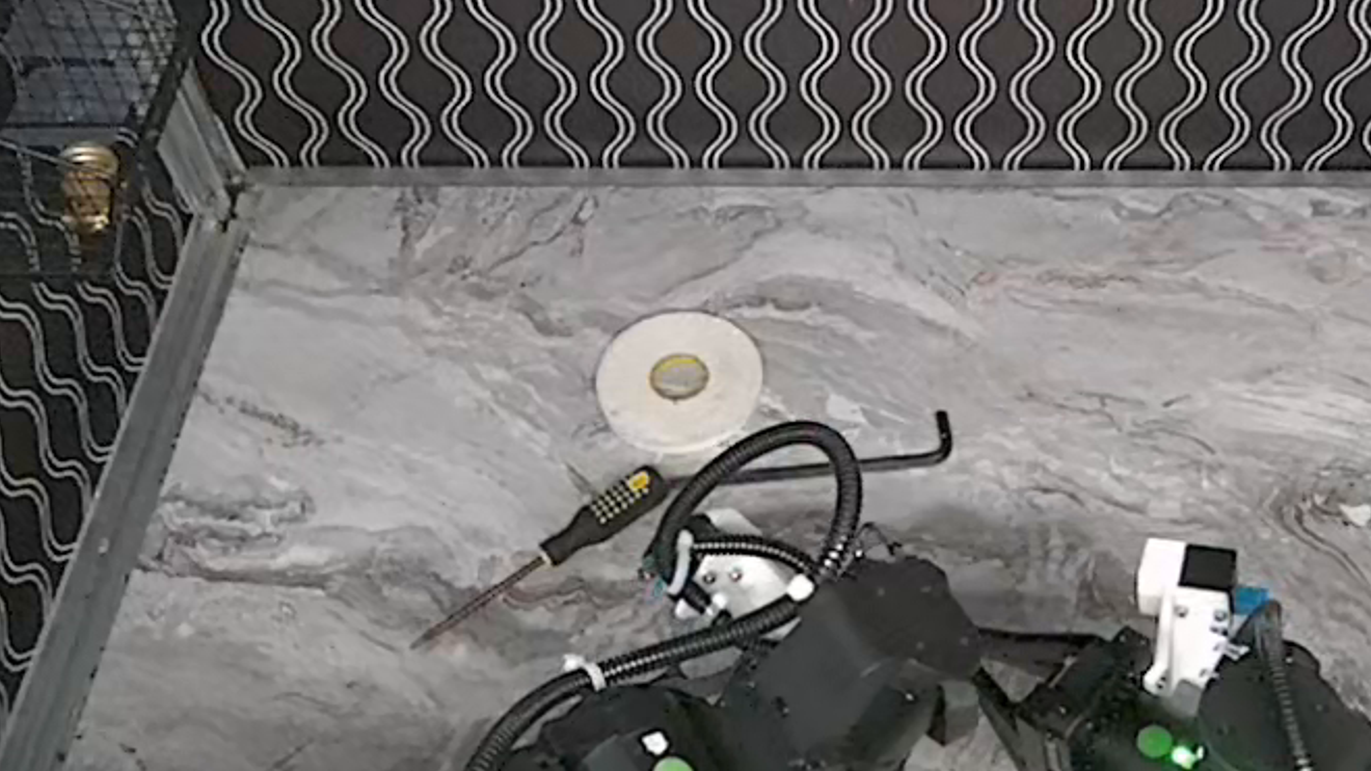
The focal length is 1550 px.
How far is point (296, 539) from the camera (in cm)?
102.1
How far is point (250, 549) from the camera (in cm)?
101.7
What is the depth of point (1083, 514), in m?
1.039
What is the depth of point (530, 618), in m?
0.986
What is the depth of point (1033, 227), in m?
1.201
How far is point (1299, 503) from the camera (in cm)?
104.3
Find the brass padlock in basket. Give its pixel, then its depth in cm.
(84, 161), 82.6 cm
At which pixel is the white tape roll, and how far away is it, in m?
(669, 383), 1.092 m
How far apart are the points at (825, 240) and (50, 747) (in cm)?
61.8
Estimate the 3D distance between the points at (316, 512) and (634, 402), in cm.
22.2
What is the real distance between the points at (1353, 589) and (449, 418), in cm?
62.4
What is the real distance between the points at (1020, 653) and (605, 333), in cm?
47.9
